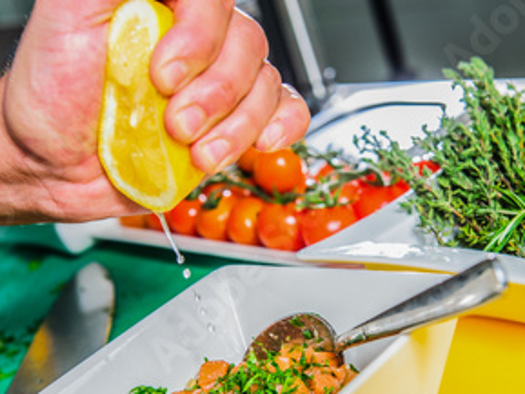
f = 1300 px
1. How long is the cherry tomato near (324, 222) please?
3.8 centimeters
